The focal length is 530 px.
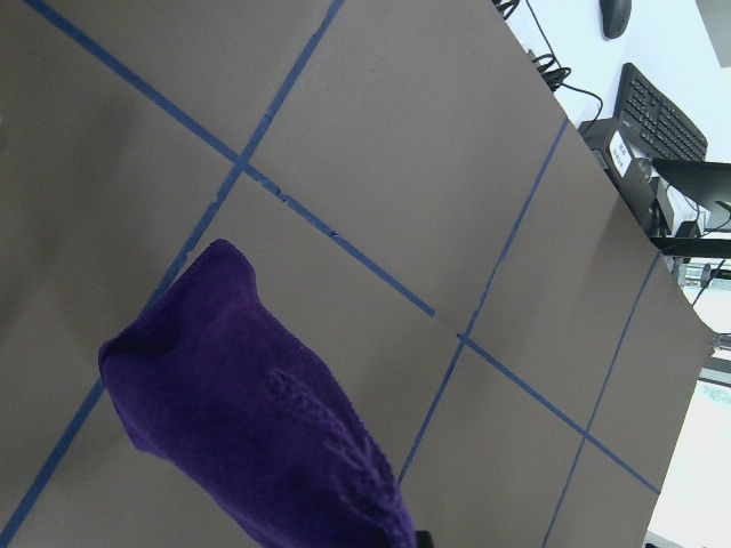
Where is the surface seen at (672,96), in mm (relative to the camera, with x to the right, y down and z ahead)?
(739, -437, 1278)

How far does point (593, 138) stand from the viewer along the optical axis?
3.290 ft

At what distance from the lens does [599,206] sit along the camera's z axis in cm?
92.5

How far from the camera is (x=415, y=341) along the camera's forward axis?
690mm

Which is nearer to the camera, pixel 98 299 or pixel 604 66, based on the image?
pixel 98 299

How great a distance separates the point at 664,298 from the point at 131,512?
1.065m

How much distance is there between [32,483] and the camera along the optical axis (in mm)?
438

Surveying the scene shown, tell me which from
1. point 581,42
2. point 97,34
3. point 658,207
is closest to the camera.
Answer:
point 97,34

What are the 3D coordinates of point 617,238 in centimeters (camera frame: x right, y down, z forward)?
(46.1, -7.2, 97.4)

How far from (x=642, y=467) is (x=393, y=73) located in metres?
0.993

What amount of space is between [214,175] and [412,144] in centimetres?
25.8

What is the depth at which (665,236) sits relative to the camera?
117.2 centimetres

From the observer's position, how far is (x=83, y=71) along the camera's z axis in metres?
0.432

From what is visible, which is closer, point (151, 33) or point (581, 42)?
point (151, 33)

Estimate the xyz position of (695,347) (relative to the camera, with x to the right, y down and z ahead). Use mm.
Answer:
(770, 165, 1241)

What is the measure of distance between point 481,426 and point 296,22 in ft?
1.948

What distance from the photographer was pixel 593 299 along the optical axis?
0.945 metres

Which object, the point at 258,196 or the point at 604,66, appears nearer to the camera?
the point at 258,196

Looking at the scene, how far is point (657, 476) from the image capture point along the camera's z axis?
1.183 meters

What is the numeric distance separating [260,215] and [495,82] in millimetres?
399

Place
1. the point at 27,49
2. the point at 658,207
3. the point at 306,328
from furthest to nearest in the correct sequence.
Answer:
the point at 658,207 → the point at 306,328 → the point at 27,49

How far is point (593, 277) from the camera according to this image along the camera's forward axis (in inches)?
36.93

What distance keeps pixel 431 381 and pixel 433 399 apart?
0.085ft
